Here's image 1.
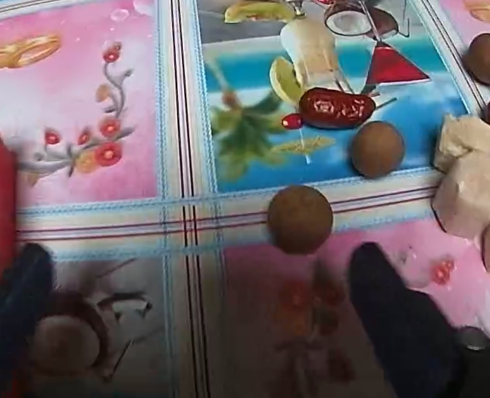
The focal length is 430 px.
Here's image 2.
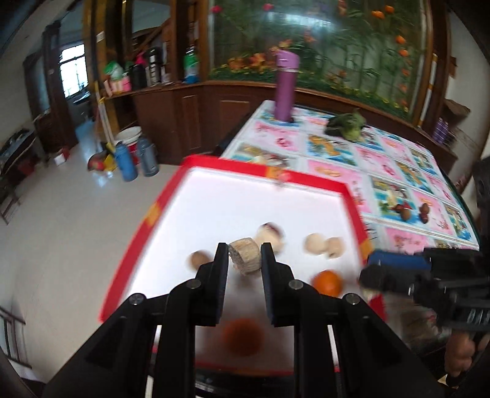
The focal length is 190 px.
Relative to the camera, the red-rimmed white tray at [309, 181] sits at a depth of 27.2 cm.
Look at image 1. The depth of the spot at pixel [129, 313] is 13.8 cm.
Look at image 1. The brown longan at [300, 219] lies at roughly 13.7 cm from the camera.
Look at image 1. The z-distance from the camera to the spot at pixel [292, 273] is 14.6 cm.
